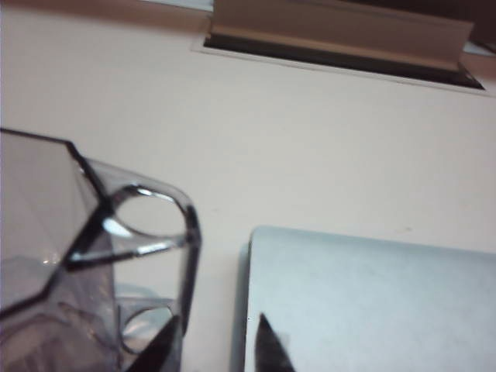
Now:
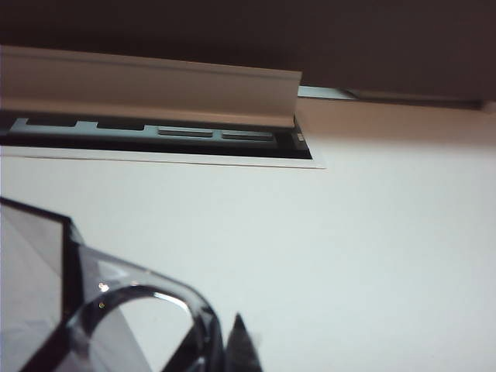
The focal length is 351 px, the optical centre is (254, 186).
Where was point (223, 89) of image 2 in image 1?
[408, 33]
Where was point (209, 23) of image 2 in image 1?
out of view
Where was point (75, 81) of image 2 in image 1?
[300, 20]
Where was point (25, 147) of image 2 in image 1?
[278, 60]
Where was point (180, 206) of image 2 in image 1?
[399, 104]
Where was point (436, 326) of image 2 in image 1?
out of view
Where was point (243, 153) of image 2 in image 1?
[430, 80]
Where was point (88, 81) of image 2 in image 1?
[309, 21]
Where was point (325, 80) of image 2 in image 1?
[487, 36]
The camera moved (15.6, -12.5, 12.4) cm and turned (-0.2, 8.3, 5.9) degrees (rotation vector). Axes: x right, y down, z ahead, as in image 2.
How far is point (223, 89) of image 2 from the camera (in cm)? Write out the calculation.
Match in image 1: (408, 33)
Lens distortion: small
Without the rotation = (408, 33) rotated by (0.2, -8.3, -5.9) degrees = (335, 27)
Shift in x = 335 − 223 = 112 px
Pixels from centre = 335 − 254 = 81 px
Depth = (focal length × move right − pixels from centre × move ahead) ÷ shift = (351 × 15.6 − 81 × 12.4) ÷ 112 = (5475.6 − 1004.4) ÷ 112 = 4471.2 ÷ 112 = 39.9 cm
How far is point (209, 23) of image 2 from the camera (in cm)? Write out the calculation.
Match in image 1: out of view, so can't triangulate
Depth ≈ 38.5 cm
